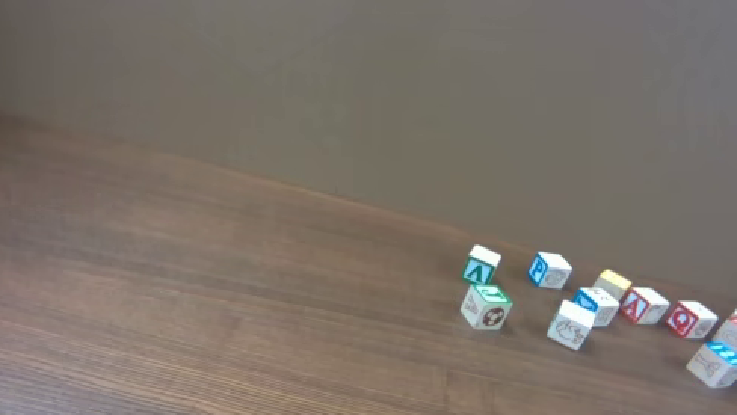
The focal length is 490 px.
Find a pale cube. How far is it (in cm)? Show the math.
Pixel: (573, 322)
Edge pixels: (563, 342), (580, 307)
Size in the image = sqrt((580 - 563)^2 + (342 - 307)^2) = 39 px
Real size: about 3.6 cm
Distance from the camera = focal length * real size / size in the image = 490 * 3.6 / 39 = 45.2 cm
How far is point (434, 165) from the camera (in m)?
0.583
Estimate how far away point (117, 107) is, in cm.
58.2
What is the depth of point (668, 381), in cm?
44.0
